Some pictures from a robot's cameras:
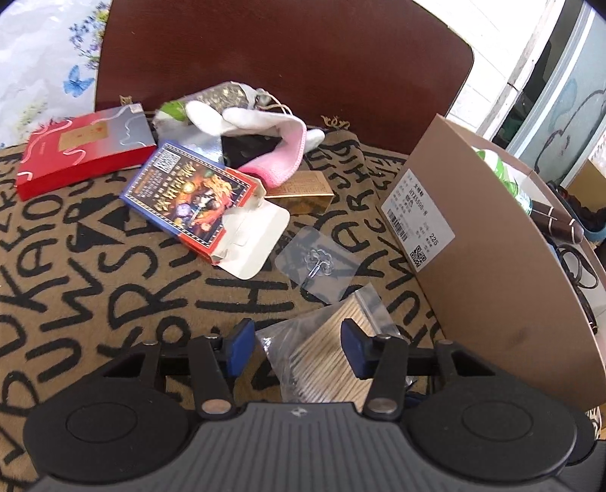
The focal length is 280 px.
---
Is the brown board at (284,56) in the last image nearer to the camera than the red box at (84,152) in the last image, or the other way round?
red box
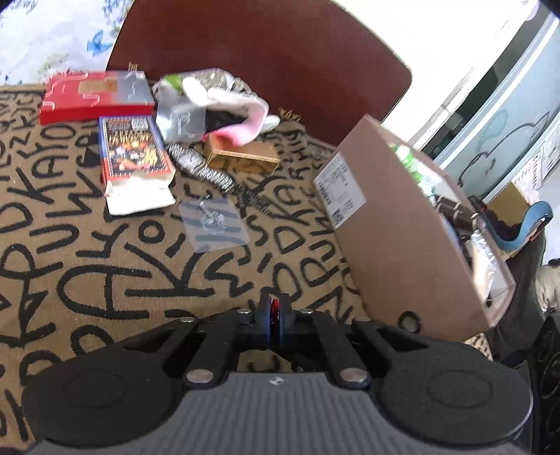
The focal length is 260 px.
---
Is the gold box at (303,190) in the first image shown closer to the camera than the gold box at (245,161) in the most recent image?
Yes
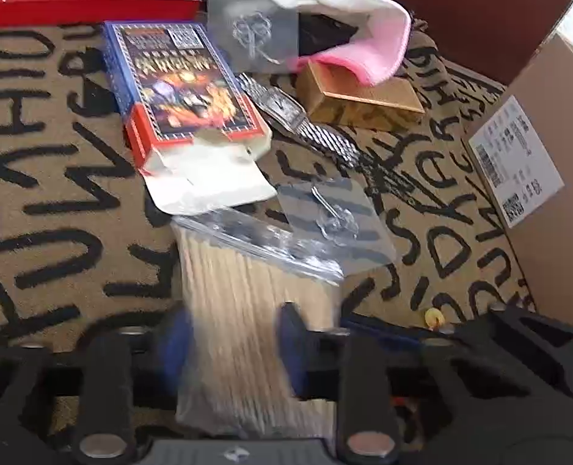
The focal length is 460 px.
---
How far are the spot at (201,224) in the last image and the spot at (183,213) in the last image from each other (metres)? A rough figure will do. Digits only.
0.01
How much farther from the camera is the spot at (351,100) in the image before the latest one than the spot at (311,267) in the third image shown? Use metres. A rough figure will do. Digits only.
0.23
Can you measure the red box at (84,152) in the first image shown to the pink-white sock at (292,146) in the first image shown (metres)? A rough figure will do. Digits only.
0.18
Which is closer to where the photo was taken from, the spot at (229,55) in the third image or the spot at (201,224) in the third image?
spot at (201,224) in the third image
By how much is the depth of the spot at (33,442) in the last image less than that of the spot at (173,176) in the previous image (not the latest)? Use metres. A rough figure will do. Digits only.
0.16
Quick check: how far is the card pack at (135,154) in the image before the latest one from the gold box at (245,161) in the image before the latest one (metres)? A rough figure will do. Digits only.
0.12
